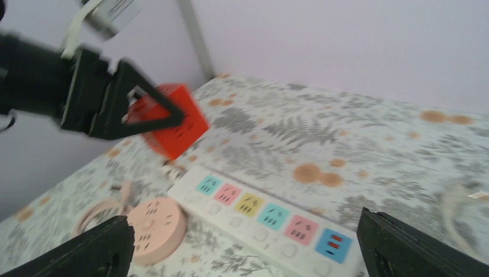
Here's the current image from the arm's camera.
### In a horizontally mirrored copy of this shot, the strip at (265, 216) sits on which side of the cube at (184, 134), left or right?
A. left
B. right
A

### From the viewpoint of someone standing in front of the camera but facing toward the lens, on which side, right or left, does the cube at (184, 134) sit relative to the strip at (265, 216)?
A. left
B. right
B

